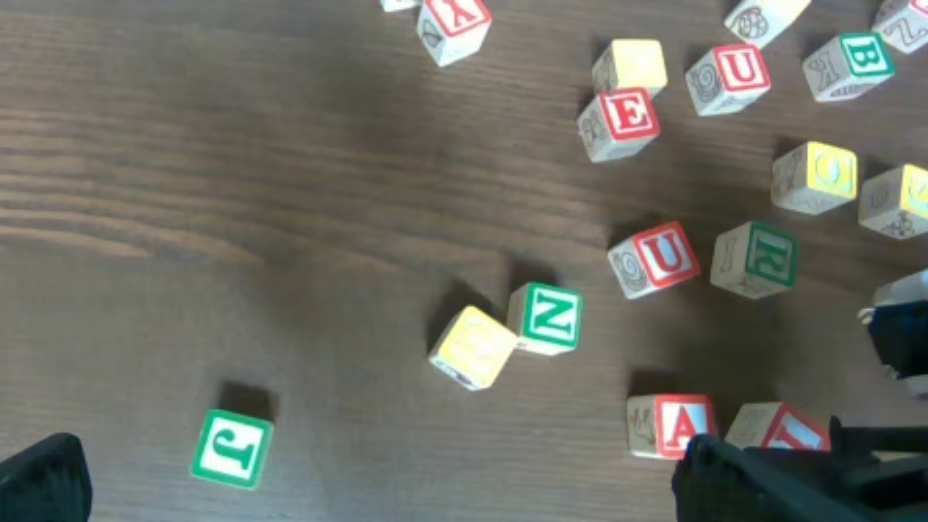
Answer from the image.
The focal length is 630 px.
Would shifting the gripper slightly leftward, as seen by the camera, bring it nearer to the cube at column 729, row 76?
No
Someone directly in front of the camera, looking back at it, wants to face the cube at column 729, row 76. Should they turn left or right?
Left
